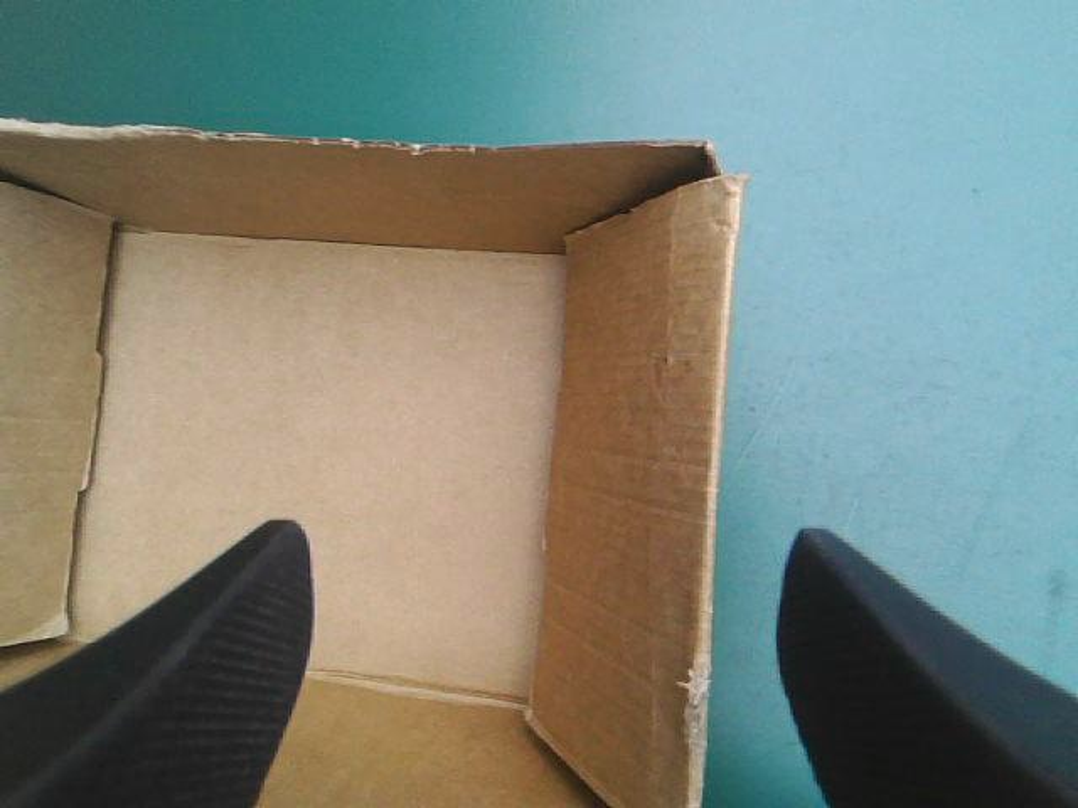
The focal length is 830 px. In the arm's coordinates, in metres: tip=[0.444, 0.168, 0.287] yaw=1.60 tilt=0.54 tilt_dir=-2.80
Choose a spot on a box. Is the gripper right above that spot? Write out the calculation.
Box: pixel (435, 354)
Spot straight below the gripper: (616, 537)
Offset right in the picture ≈ -0.078 m
Offset up in the picture ≈ 0.067 m
Picture right, in the arm's axes = (cos(yaw), sin(yaw)) = (cos(1.60), sin(1.60)) = (-0.029, 1.000)
Picture up, in the arm's axes = (-sin(yaw), cos(yaw)) = (-1.000, -0.029)
Move = offset right × picture right + offset up × picture up = -0.078 × (-0.029, 1.000) + 0.067 × (-1.000, -0.029) = (-0.065, -0.080) m
Goal = tip + move = (0.444, 0.168) + (-0.065, -0.080) = (0.379, 0.088) m
Length of the move = √((-0.065)² + (-0.080)²) = 0.103 m
Lined up (within 0.02 m)? 0.103 ≥ 0.02, so no
